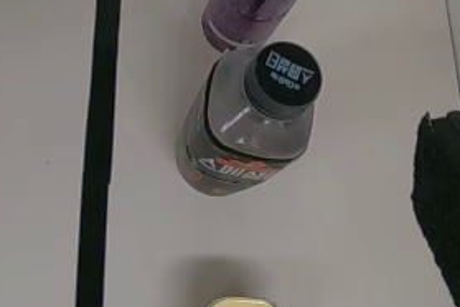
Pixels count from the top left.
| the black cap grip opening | 4.1cm |
